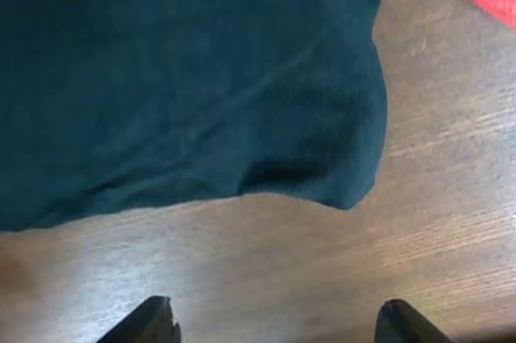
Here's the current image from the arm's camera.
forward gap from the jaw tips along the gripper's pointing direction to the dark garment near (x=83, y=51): 17.2 cm.
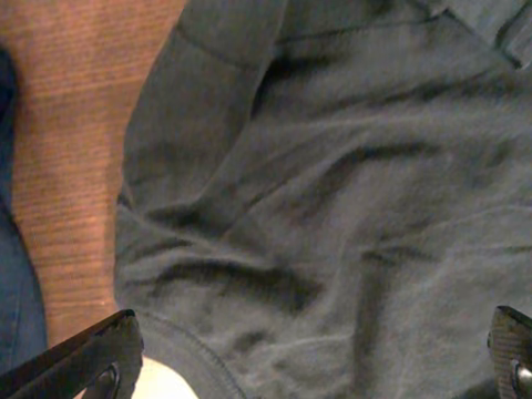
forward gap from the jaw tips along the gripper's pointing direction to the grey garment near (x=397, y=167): 7.9 cm.
